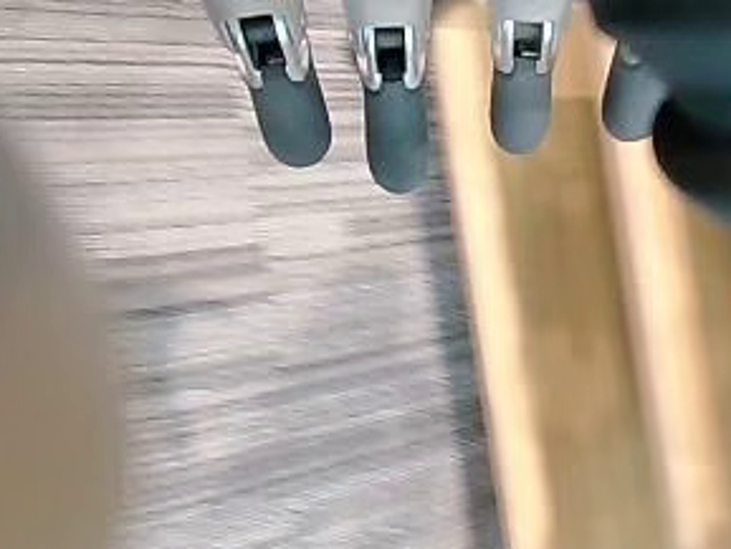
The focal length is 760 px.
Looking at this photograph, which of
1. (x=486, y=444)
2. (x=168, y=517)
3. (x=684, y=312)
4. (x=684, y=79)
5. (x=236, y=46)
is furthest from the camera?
(x=486, y=444)

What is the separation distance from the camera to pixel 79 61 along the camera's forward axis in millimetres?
537

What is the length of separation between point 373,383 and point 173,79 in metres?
0.274

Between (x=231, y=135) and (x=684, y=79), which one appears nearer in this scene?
(x=684, y=79)

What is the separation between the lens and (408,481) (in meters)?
0.629

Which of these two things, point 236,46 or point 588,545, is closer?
point 236,46

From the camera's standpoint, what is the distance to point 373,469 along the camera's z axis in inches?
24.24

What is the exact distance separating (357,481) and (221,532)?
0.366 feet

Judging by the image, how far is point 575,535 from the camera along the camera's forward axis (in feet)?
1.846

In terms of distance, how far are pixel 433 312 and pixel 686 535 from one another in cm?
29.2

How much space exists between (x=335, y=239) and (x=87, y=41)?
22.1cm

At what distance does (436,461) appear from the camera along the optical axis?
0.642m

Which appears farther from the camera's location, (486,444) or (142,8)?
(486,444)

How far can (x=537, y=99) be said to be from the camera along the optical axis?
0.158 m

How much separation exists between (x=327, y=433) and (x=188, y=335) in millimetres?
133

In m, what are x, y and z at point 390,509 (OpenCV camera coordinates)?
(0.023, 0.192, 0.621)

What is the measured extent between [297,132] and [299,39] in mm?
22

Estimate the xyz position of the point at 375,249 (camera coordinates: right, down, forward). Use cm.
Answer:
(1.1, -2.1, 62.8)

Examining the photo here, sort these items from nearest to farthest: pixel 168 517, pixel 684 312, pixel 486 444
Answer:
pixel 684 312 → pixel 168 517 → pixel 486 444

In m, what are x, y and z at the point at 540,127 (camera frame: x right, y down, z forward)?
(0.039, -0.032, 0.165)

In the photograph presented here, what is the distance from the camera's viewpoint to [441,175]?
659 mm

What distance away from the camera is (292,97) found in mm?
157

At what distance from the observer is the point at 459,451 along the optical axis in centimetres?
65.2
